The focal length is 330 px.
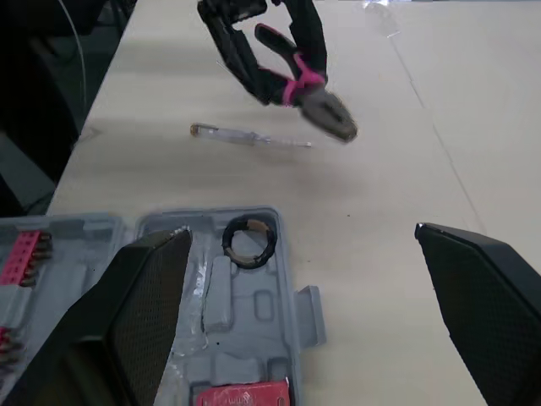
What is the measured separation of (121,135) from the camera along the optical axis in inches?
14.74

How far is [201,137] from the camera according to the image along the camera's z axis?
376 mm

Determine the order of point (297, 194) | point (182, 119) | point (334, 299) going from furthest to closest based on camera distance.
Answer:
point (182, 119) → point (297, 194) → point (334, 299)

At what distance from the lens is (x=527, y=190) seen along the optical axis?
1.168 feet

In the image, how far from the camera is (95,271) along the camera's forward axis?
26.2 centimetres

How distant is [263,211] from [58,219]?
0.175m

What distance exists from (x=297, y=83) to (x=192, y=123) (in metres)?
0.170

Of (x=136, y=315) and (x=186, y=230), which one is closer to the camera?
(x=136, y=315)

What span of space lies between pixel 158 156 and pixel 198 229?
0.368 ft

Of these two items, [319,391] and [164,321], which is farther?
[319,391]

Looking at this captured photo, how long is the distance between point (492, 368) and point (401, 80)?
0.472m

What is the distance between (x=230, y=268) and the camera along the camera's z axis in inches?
10.58

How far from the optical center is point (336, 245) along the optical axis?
11.78 inches

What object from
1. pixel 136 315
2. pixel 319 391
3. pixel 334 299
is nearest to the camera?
pixel 136 315

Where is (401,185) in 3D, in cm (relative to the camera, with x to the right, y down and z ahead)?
(13.6, -1.8, 35.0)

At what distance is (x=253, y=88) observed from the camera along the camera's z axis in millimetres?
262

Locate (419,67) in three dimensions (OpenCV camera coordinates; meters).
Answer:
(0.221, -0.202, 0.495)

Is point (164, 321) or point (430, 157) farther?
point (430, 157)

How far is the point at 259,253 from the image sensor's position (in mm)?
281

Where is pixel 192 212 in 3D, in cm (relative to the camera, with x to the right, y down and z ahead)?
(-7.0, 0.9, 29.5)

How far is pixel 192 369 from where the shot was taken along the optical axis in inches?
8.85

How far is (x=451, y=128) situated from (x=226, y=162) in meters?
0.281

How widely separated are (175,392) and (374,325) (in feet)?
0.497
